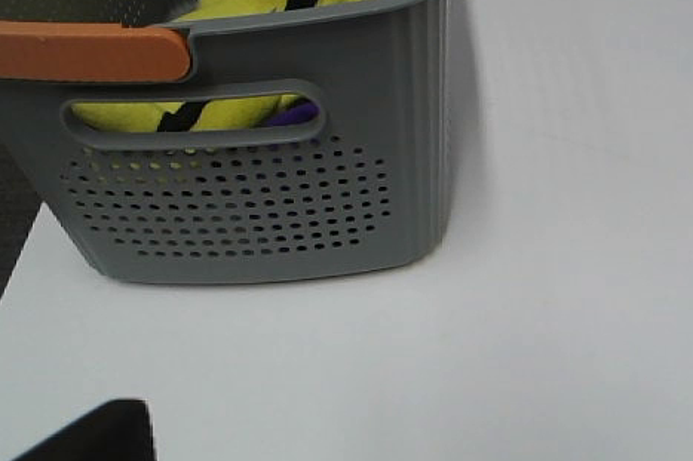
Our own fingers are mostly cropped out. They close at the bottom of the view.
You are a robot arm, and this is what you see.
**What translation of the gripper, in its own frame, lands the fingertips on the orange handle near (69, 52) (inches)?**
5.3 in left; 1.8 in up; 7.4 in forward

